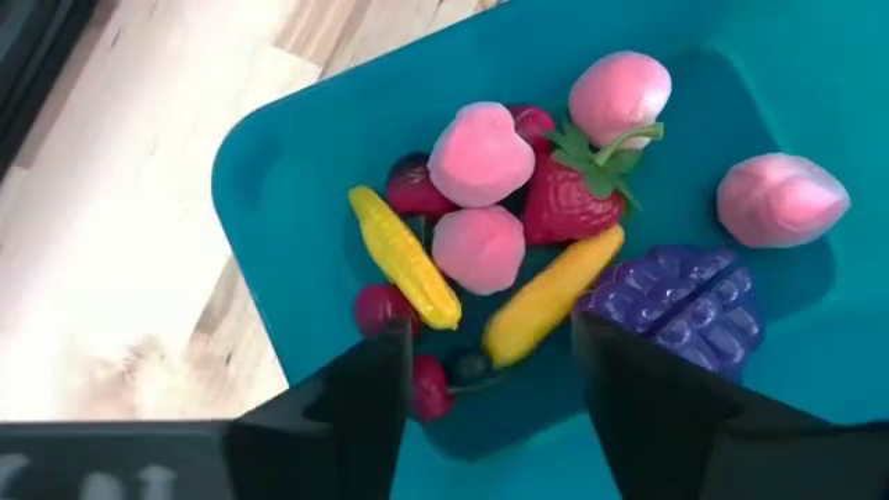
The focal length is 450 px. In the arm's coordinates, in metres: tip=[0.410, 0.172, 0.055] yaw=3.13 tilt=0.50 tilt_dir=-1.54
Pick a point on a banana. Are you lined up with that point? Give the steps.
Banana: at (552, 293)
Where the gripper would land: (482, 330)
Offset right in the image ≈ 0.022 m
Offset up in the image ≈ 0.011 m
Image right, in the arm's axes = (cos(yaw), sin(yaw)) = (cos(3.13), sin(3.13)) = (-1.000, 0.012)
Image up, in the arm's axes = (-sin(yaw), cos(yaw)) = (-0.012, -1.000)
Move = offset right × image right + offset up × image up = 0.022 × (-1.000, 0.012) + 0.011 × (-0.012, -1.000) = (-0.022, -0.011) m
Goal = tip + move = (0.410, 0.172) + (-0.022, -0.011) = (0.388, 0.161) m
Distance to move = √((-0.022)² + (-0.011)²) = 0.025 m
Lined up (within 0.02 m)? 0.025 ≥ 0.02, so no
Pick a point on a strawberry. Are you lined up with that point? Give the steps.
Strawberry: at (572, 203)
Where the gripper would land: (482, 330)
Offset right in the image ≈ 0.026 m
Offset up in the image ≈ 0.037 m
Image right, in the arm's axes = (cos(yaw), sin(yaw)) = (cos(3.13), sin(3.13)) = (-1.000, 0.012)
Image up, in the arm's axes = (-sin(yaw), cos(yaw)) = (-0.012, -1.000)
Move = offset right × image right + offset up × image up = 0.026 × (-1.000, 0.012) + 0.037 × (-0.012, -1.000) = (-0.026, -0.037) m
Goal = tip + move = (0.410, 0.172) + (-0.026, -0.037) = (0.384, 0.135) m
Distance to move = √((-0.026)² + (-0.037)²) = 0.045 m
Lined up (within 0.02 m)? 0.045 ≥ 0.02, so no
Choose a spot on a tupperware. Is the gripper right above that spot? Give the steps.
Tupperware: at (279, 167)
Where the gripper would land: (482, 330)
Offset right in the image ≈ -0.053 m
Offset up in the image ≈ 0.041 m
Image right, in the arm's axes = (cos(yaw), sin(yaw)) = (cos(3.13), sin(3.13)) = (-1.000, 0.012)
Image up, in the arm's axes = (-sin(yaw), cos(yaw)) = (-0.012, -1.000)
Move = offset right × image right + offset up × image up = -0.053 × (-1.000, 0.012) + 0.041 × (-0.012, -1.000) = (0.053, -0.042) m
Goal = tip + move = (0.410, 0.172) + (0.053, -0.042) = (0.463, 0.130) m
Distance to move = √(0.053² + (-0.042)²) = 0.068 m
Lined up (within 0.02 m)? 0.068 ≥ 0.02, so no
